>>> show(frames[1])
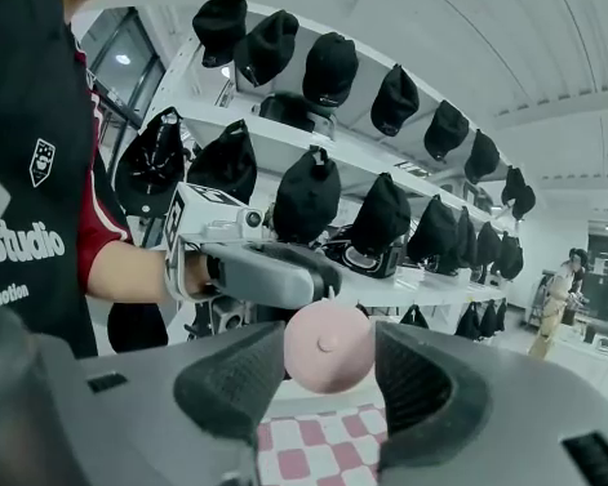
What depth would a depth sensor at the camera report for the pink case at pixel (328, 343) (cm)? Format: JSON {"answer_cm": 11.0}
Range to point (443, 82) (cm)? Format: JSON {"answer_cm": 125.4}
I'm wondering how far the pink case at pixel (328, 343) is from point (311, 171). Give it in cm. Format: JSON {"answer_cm": 41.1}
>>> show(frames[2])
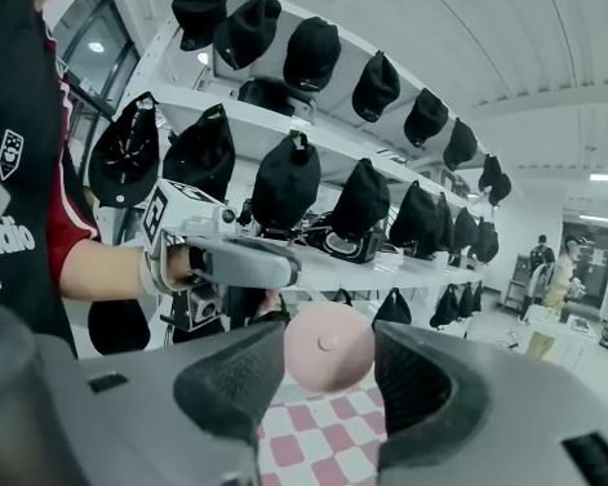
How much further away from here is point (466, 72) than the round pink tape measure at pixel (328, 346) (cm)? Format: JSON {"answer_cm": 93.7}
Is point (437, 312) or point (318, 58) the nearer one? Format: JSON {"answer": "point (318, 58)"}
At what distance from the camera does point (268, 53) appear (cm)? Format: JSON {"answer_cm": 58.7}
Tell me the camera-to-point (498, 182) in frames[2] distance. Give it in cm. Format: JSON {"answer_cm": 87.4}
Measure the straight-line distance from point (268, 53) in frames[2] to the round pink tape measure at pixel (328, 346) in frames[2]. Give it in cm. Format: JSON {"answer_cm": 97.0}
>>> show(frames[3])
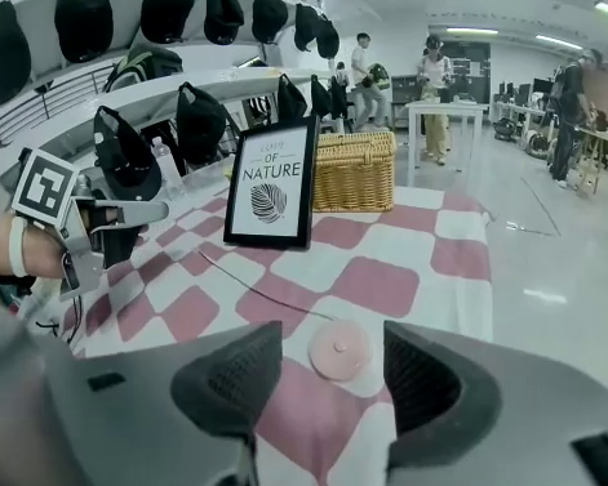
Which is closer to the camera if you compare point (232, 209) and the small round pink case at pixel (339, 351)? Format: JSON {"answer": "small round pink case at pixel (339, 351)"}
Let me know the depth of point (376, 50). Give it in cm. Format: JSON {"answer_cm": 279.3}
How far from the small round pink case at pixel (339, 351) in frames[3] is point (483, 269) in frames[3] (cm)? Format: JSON {"answer_cm": 17.5}
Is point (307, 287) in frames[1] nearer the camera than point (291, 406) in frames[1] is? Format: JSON {"answer": true}
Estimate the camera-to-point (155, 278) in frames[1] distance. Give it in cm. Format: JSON {"answer_cm": 20.1}
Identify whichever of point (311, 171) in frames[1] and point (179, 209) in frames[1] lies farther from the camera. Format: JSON {"answer": "point (311, 171) in frames[1]"}
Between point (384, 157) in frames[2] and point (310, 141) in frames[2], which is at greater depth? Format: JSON {"answer": "point (384, 157) in frames[2]"}
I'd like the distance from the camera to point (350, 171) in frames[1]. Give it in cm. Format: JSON {"answer_cm": 61.1}
